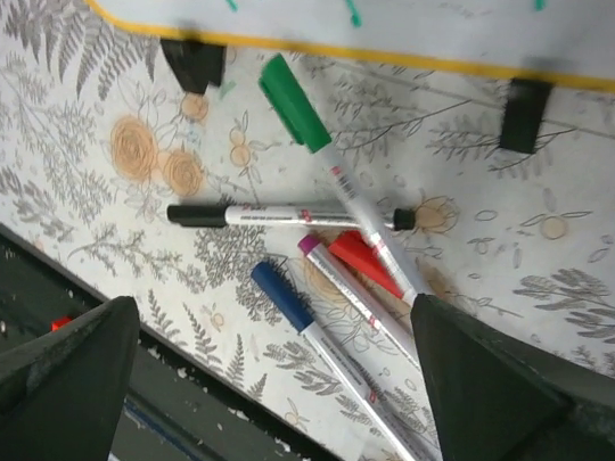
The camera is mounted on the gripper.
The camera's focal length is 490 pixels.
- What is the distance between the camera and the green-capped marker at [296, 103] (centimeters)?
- about 20.7 centimeters
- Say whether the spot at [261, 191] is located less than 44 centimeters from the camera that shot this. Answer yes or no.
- yes
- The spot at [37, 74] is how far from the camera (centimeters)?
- about 32.2 centimeters
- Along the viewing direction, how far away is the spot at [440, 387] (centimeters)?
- about 12.7 centimeters
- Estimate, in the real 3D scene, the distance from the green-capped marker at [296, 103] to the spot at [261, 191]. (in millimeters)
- about 66 millimeters
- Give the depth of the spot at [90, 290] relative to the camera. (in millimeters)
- about 356 millimeters
